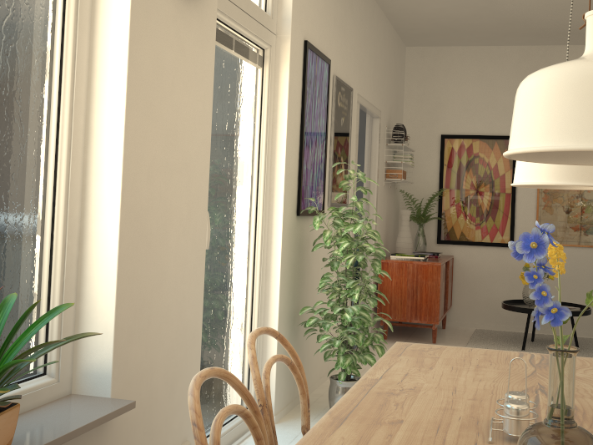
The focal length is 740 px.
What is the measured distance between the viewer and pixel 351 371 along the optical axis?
405cm

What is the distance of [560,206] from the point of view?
7.24m

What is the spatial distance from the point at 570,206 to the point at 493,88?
143 centimetres

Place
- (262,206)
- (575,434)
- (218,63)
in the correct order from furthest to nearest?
1. (262,206)
2. (218,63)
3. (575,434)

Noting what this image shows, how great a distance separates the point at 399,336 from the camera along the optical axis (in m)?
6.84

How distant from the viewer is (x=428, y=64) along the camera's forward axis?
25.0 ft

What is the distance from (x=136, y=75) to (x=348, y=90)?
2.94m

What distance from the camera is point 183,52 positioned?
274 cm

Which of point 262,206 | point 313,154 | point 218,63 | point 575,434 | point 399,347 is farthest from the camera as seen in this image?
point 313,154

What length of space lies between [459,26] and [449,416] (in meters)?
5.85

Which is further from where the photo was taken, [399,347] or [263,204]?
[263,204]

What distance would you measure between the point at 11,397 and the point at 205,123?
4.69 feet

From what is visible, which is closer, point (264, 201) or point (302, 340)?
point (264, 201)

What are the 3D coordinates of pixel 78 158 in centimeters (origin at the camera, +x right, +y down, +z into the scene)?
(-69, -21, 239)

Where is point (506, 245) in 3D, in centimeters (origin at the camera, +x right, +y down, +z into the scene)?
(213, 24, 739)

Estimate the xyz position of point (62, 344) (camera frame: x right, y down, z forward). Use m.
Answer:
(-0.58, 0.30, 1.90)

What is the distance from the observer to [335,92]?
15.9 feet

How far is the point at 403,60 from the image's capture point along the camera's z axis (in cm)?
755

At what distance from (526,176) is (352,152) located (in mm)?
3881

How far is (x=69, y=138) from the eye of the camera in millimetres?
2349

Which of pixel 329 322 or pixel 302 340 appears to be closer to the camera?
pixel 329 322

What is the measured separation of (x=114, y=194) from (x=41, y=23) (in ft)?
1.83

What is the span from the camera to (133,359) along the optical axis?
2517 mm
